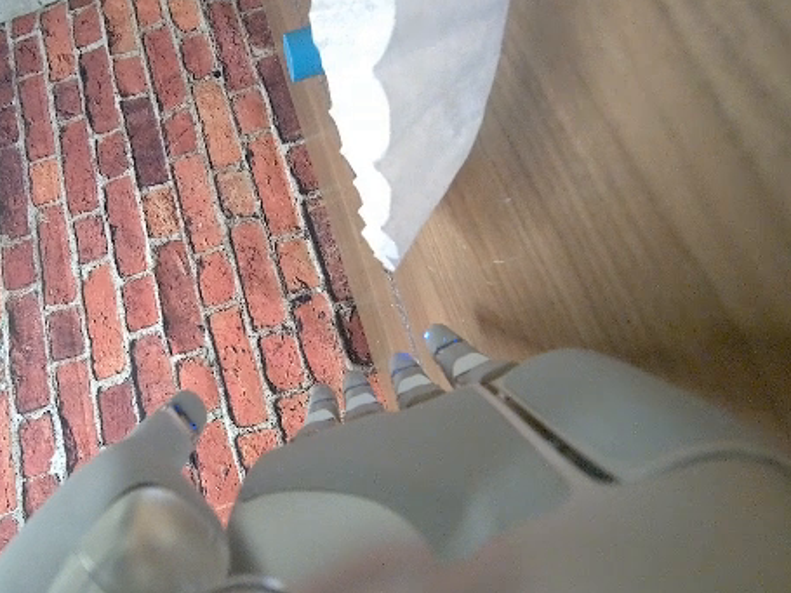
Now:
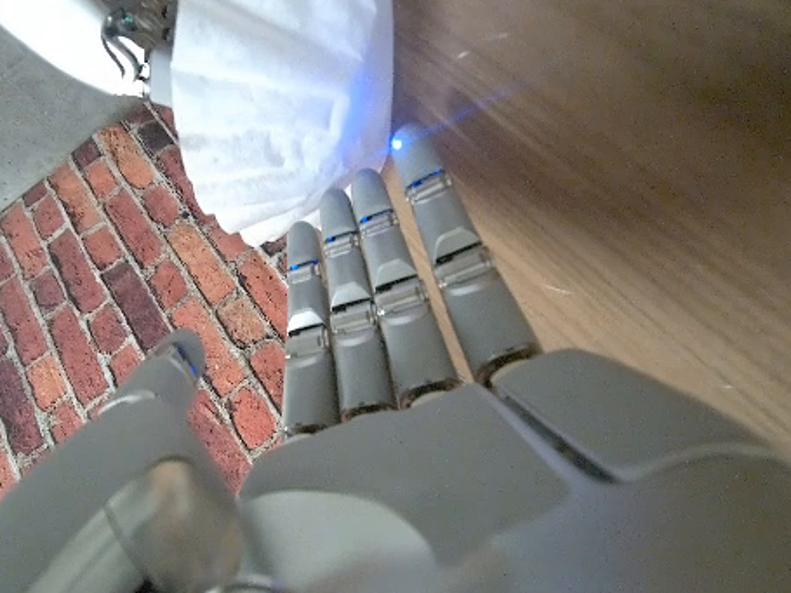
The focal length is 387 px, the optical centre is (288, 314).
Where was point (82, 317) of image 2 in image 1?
[93, 135]
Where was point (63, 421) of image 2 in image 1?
[50, 222]
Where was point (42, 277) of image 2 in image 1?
[66, 84]
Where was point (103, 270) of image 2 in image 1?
[124, 98]
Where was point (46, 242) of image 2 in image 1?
[78, 51]
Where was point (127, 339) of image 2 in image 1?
[127, 171]
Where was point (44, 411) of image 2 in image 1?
[36, 206]
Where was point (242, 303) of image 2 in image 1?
[241, 177]
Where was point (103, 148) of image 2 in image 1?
out of view
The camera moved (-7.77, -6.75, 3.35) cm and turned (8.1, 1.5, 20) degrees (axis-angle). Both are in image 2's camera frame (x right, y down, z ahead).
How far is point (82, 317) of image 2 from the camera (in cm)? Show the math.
Same point in image 1: (93, 135)
Lens distortion: small, but non-square pixels can throw off triangulation
Depth ≈ 74.5 cm
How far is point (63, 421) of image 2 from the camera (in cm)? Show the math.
Same point in image 1: (50, 222)
Lens distortion: small, but non-square pixels can throw off triangulation
Depth ≈ 68.4 cm
